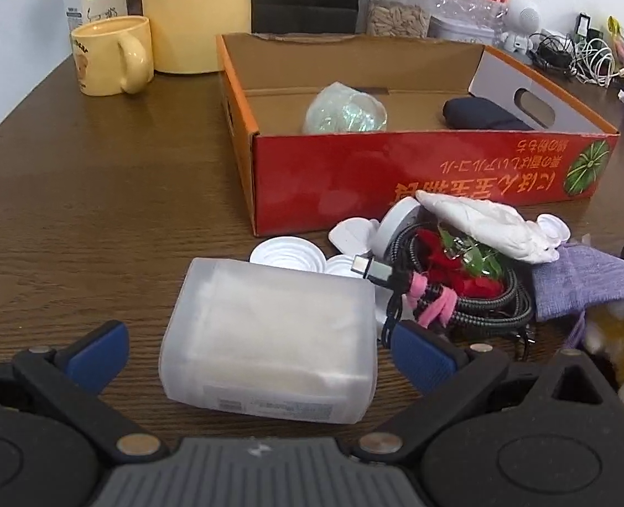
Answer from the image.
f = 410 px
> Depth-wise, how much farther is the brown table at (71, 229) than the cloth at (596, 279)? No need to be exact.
The brown table at (71, 229) is farther by 49 millimeters.
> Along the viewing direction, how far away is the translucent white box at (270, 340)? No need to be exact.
Around 158 millimeters.
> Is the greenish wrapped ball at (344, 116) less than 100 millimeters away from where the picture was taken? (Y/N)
N.
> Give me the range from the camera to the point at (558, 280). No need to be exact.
About 207 millimeters from the camera.
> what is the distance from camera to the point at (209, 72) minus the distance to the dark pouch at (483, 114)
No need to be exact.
The point at (209, 72) sits 89 millimeters further back.
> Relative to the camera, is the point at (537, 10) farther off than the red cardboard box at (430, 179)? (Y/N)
Y.
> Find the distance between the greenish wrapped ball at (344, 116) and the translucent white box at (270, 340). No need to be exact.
Roughly 191 millimeters.
